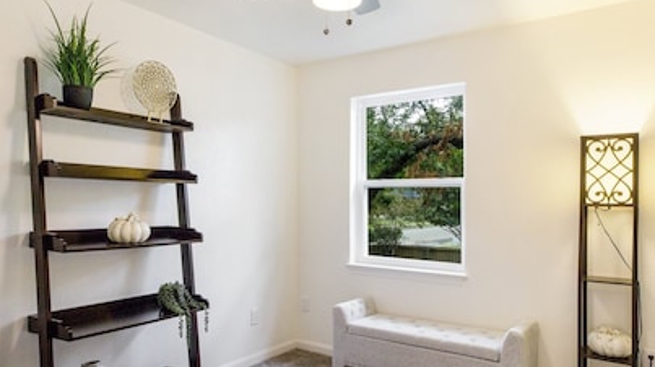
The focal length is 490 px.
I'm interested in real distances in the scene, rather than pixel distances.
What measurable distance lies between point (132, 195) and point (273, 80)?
5.22 feet

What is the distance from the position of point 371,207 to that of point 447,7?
1609 mm

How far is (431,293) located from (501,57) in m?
1.64

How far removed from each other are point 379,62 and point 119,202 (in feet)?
6.91

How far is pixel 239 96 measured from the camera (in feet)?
11.9

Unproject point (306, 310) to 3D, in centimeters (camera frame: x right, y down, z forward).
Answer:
(-18, 107, 404)

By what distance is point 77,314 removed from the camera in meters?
2.43

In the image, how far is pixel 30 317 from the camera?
2278 mm

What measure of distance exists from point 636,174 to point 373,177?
1.80 metres

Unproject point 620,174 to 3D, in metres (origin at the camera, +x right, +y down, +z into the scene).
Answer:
(1.59, -0.04, 2.73)

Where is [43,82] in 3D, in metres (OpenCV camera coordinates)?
(-1.43, -0.51, 2.44)

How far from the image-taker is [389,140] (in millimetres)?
3818

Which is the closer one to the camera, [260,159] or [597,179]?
[597,179]

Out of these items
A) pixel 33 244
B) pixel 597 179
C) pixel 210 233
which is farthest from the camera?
pixel 210 233

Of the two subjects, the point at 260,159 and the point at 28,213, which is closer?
the point at 28,213

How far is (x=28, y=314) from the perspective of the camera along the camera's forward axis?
2.31m

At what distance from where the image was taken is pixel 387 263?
3763 mm

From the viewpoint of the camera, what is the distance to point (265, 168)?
3837 mm

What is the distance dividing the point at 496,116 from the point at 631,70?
0.75m

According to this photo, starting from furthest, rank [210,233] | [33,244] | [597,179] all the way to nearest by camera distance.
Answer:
[210,233] → [597,179] → [33,244]

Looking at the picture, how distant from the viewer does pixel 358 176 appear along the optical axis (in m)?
3.93

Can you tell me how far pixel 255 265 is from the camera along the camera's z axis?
3725 mm

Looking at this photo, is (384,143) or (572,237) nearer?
(572,237)
